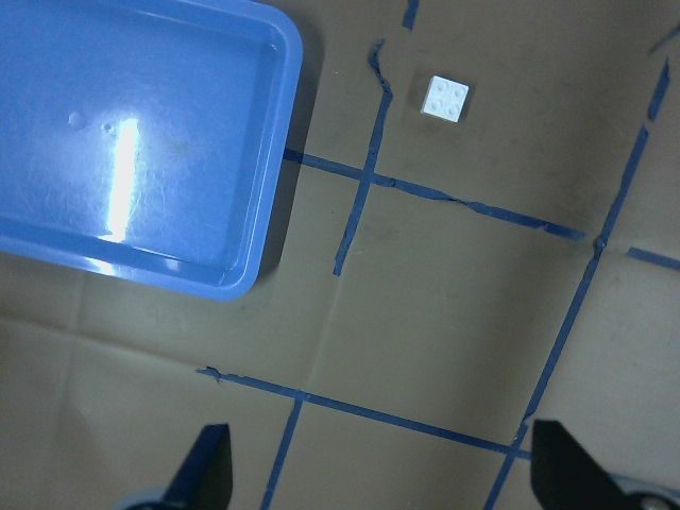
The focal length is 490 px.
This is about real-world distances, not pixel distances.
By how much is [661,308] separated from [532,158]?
203 millimetres

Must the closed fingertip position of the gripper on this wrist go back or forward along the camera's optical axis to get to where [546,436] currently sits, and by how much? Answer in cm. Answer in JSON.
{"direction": "back", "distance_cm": 2.5}

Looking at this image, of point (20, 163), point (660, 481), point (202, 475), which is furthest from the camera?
point (660, 481)

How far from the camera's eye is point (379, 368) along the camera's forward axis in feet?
1.674

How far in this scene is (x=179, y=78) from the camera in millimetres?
448

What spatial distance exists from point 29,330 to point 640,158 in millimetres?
625

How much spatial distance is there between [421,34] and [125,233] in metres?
0.333

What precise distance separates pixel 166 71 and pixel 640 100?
429 mm

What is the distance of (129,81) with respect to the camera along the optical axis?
449 mm

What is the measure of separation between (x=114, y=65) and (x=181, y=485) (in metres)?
0.436

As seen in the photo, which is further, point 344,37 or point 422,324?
point 422,324

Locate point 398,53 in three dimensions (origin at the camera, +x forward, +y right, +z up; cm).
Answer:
(43.9, 5.0, 17.9)

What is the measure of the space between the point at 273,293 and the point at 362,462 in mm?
212

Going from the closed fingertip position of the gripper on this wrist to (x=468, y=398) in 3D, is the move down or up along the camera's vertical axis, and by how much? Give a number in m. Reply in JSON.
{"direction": "down", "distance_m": 0.093}

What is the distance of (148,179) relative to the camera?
0.469 metres

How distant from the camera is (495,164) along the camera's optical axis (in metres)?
0.460

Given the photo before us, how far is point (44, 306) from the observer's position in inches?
19.76

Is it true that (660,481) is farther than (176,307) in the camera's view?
Yes

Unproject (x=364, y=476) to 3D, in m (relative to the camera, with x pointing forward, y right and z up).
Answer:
(0.540, 0.025, -0.242)

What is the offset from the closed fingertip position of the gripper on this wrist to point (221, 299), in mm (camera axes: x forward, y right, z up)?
(305, -125, 16)

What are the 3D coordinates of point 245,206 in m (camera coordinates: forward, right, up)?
(0.473, -0.092, 0.046)

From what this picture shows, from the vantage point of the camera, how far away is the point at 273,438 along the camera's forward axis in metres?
0.531

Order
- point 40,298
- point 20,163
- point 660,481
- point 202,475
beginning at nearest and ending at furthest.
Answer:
point 202,475, point 20,163, point 40,298, point 660,481

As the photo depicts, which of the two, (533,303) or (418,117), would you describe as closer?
(418,117)

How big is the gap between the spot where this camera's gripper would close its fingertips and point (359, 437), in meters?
0.394

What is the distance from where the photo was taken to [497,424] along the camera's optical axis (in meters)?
0.523

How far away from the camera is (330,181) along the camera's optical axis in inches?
18.35
